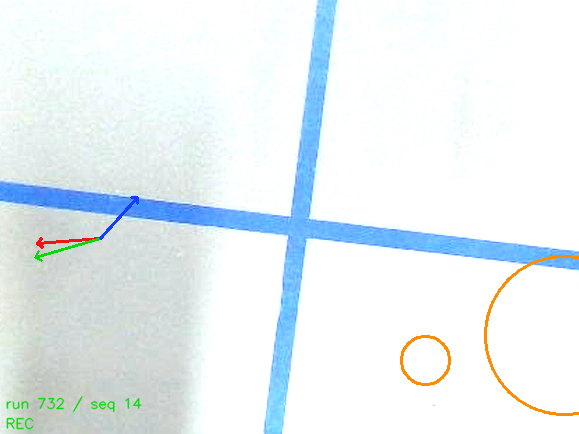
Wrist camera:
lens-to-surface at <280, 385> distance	33.2 cm.
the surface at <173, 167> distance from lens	33.5 cm.
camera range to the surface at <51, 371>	33.1 cm.
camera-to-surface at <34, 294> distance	33.3 cm.
